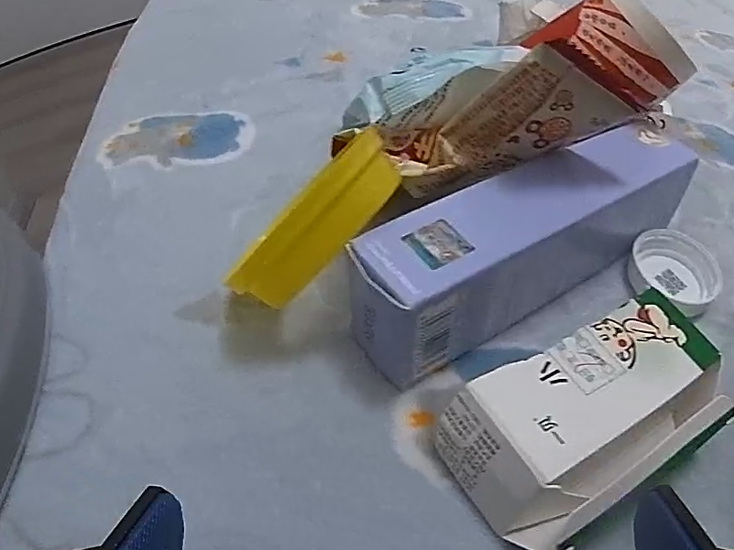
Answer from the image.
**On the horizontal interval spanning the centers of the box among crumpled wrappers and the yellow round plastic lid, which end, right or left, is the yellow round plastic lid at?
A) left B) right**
A

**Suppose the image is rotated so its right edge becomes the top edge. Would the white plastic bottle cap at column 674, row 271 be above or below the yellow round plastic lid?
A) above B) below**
A

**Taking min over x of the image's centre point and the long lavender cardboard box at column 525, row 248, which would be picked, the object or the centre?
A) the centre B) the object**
A

